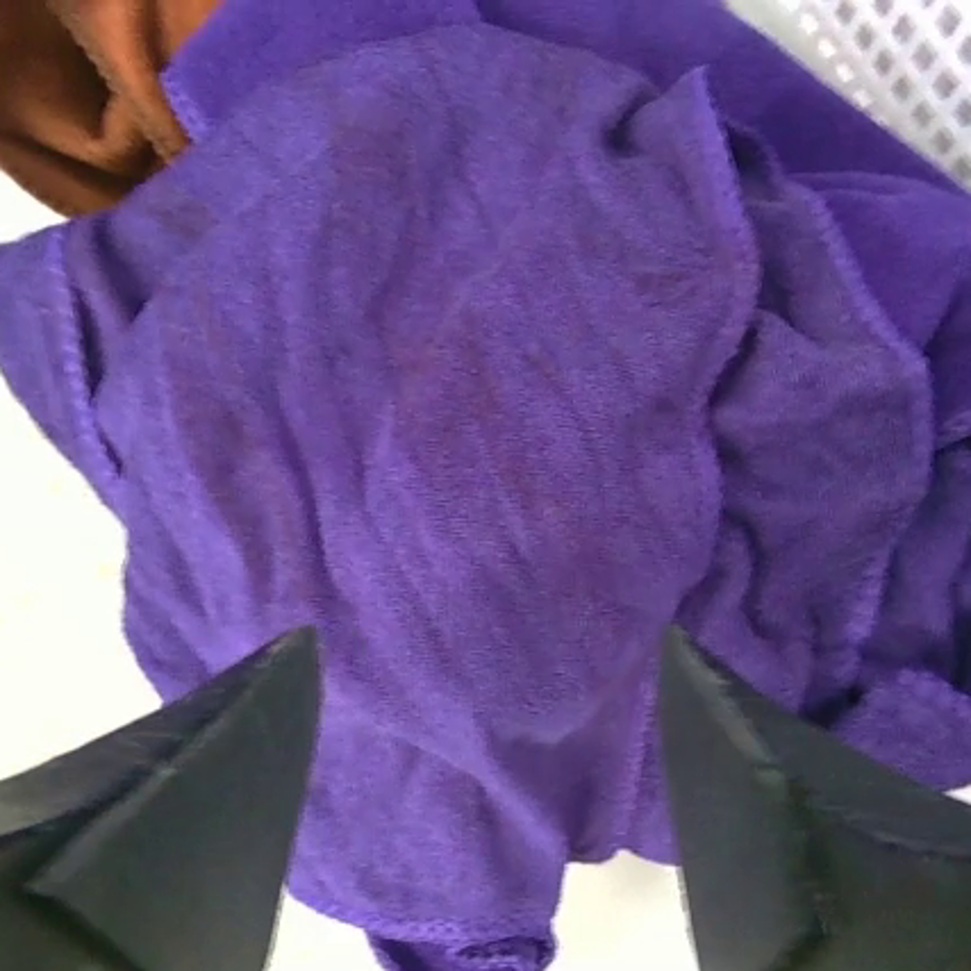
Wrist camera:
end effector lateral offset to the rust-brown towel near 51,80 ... 12.5 cm to the left.
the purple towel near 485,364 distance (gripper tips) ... 6.4 cm.
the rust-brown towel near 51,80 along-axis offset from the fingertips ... 17.2 cm.
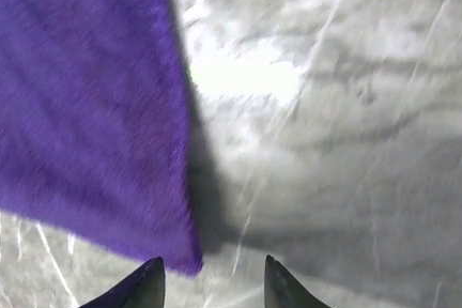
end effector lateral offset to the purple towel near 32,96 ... 6.9 cm to the left.
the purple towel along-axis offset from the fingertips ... 5.5 cm.
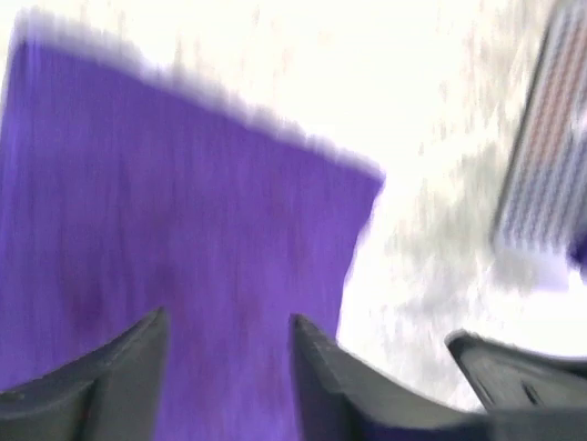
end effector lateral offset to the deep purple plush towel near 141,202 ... 5.5 cm to the left.
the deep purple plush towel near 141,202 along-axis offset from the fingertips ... 10.8 cm.
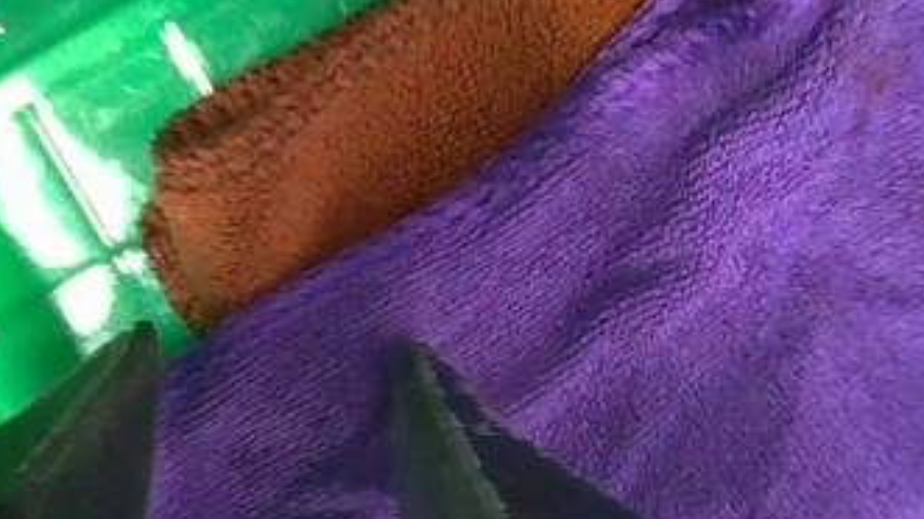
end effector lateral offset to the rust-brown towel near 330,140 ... 0.7 cm to the right.
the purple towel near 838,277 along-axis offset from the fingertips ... 0.8 cm.
